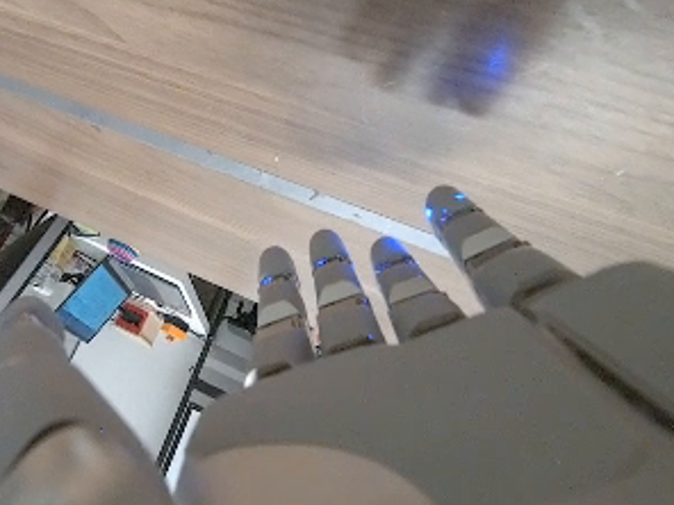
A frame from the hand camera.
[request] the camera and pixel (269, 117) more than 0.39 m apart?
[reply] no
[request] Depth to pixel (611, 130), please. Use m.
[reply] ~0.18 m
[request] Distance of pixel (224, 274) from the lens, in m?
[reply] ~0.47 m
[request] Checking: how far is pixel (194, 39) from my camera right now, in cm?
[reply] ~20 cm
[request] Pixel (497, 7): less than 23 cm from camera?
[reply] yes
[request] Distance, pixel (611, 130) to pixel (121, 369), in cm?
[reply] ~231 cm
